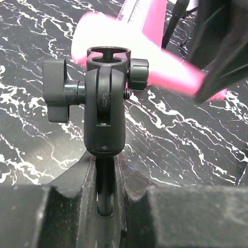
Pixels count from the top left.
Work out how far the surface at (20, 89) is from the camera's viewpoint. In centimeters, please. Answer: 38.2 centimeters
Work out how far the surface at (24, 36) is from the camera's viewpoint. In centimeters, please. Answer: 46.0 centimeters
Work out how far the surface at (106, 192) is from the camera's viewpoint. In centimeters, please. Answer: 12.2 centimeters
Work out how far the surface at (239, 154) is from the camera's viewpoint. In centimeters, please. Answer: 41.4 centimeters
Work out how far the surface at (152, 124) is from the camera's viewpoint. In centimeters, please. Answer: 40.6 centimeters
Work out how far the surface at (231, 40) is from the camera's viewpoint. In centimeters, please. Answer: 20.2 centimeters
